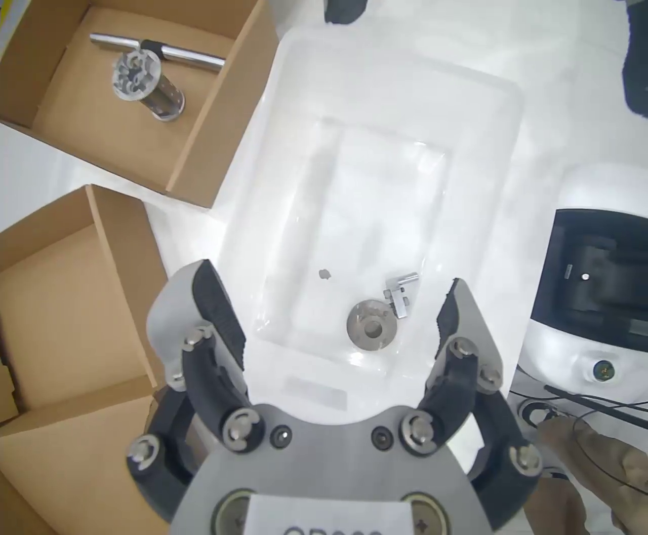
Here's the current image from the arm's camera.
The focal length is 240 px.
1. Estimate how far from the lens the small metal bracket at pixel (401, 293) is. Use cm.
27 centimetres
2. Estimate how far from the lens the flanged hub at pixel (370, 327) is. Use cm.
26 centimetres
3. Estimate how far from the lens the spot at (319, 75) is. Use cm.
27 centimetres
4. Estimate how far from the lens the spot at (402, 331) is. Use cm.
27 centimetres
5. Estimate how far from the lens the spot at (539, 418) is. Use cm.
77 centimetres
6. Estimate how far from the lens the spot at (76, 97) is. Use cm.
28 centimetres
